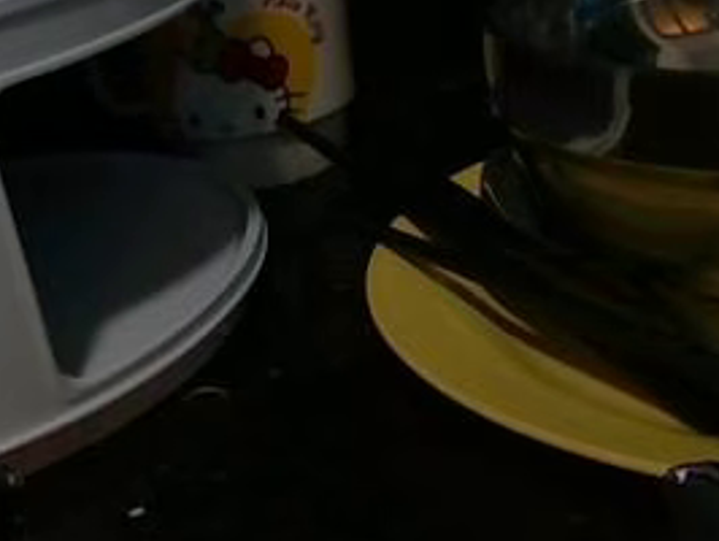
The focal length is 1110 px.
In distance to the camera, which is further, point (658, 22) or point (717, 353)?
point (658, 22)

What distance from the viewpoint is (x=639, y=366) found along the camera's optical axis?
257mm

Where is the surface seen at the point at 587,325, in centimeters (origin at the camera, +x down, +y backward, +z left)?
(1.3, -26.9, -5.4)

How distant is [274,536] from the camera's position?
0.236 m

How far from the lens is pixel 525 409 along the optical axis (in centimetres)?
23.8

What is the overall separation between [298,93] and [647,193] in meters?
0.195

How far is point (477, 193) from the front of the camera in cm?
34.8

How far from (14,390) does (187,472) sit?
0.150ft

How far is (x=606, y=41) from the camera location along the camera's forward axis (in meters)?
0.316

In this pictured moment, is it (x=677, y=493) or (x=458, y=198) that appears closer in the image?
(x=677, y=493)

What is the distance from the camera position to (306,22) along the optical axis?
416 mm

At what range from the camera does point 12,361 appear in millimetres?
256

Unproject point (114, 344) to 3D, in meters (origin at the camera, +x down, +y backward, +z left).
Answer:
(0.020, -0.294, 0.066)

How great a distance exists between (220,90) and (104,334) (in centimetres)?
14.4

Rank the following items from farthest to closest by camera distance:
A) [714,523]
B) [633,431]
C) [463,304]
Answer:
[463,304], [633,431], [714,523]

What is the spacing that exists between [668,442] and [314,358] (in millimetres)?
109

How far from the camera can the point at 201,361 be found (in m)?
0.307

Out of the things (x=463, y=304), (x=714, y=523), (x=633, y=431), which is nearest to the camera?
(x=714, y=523)

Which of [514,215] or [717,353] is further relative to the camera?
[514,215]

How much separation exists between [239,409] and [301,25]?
0.180 metres

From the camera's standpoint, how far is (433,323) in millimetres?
283

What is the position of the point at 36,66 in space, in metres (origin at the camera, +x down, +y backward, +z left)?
(-0.045, -0.243, 0.071)

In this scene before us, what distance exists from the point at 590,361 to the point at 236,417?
0.293ft
